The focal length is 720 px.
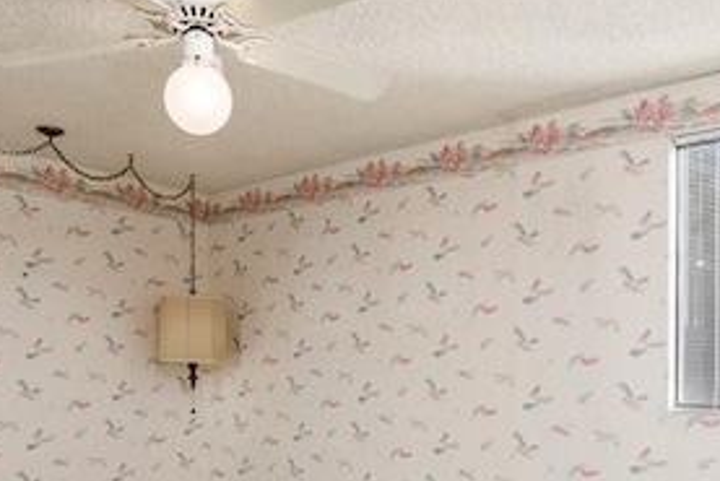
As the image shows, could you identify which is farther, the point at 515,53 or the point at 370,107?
the point at 370,107

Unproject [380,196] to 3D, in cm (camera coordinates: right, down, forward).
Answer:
(13, -23, 416)

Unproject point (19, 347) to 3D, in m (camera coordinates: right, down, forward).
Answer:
(-1.89, 0.62, 4.07)

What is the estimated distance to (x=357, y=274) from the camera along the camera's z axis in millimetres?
4213

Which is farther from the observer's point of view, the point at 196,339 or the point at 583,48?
the point at 196,339

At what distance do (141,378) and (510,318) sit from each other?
8.16 ft

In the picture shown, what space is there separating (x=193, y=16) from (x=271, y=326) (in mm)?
2825

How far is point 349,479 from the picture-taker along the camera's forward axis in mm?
4067

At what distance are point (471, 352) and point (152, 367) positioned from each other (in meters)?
2.22

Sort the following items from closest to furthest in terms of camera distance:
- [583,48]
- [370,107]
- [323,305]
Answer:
1. [583,48]
2. [370,107]
3. [323,305]

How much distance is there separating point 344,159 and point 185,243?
1393 mm

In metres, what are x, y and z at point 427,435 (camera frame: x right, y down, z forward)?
(0.37, 1.06, 3.75)

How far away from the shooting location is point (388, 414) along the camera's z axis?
395 centimetres

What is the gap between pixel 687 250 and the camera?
3.05 m

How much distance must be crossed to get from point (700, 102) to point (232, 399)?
3.33 metres

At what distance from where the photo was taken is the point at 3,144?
4091 mm

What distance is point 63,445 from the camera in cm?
418

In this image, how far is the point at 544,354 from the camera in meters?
3.33

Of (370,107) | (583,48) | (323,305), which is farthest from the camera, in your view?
(323,305)

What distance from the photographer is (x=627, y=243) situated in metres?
3.13

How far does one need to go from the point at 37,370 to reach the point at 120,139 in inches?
55.1

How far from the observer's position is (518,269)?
137 inches

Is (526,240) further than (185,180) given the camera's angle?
No
